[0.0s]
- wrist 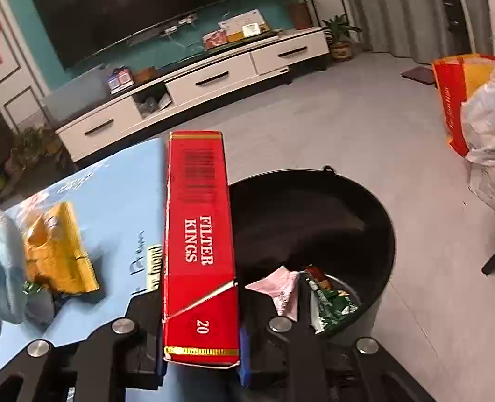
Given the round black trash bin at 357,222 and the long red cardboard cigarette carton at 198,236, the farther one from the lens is the round black trash bin.
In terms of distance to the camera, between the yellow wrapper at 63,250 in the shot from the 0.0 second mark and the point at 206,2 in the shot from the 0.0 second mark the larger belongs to the point at 206,2 in the shot from the 0.0 second mark.
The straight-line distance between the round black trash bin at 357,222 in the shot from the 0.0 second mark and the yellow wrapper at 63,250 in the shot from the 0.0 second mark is 12 inches.
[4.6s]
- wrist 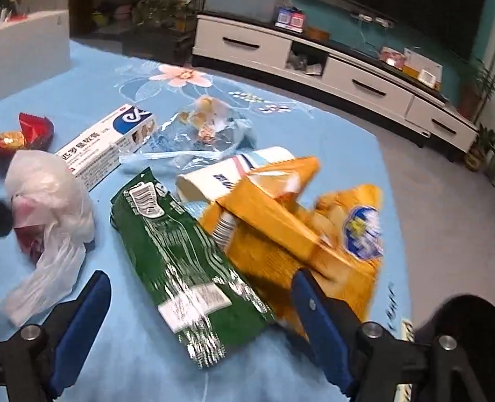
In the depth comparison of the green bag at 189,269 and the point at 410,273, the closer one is the green bag at 189,269.
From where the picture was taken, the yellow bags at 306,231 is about 6 inches away.
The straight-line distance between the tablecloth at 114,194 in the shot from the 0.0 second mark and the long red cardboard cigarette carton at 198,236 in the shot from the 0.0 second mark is 16 inches.
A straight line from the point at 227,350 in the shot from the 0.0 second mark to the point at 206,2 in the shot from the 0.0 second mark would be 87 inches long.
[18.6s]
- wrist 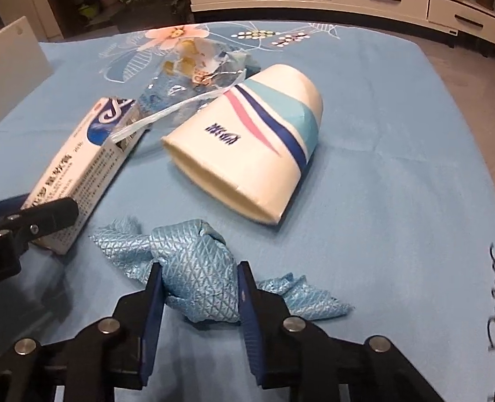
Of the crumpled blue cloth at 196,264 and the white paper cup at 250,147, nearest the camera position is the crumpled blue cloth.
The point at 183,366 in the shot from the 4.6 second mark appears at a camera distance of 6 inches.
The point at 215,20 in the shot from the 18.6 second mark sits 61 inches from the camera.
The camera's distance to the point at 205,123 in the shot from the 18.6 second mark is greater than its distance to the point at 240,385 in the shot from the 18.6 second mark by 2 inches.
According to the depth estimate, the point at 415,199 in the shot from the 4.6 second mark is 47 inches from the camera.
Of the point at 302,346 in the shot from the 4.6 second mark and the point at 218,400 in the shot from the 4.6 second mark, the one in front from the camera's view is the point at 218,400 in the shot from the 4.6 second mark.
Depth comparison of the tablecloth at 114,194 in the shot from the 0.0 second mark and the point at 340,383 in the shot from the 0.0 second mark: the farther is the tablecloth at 114,194 in the shot from the 0.0 second mark.
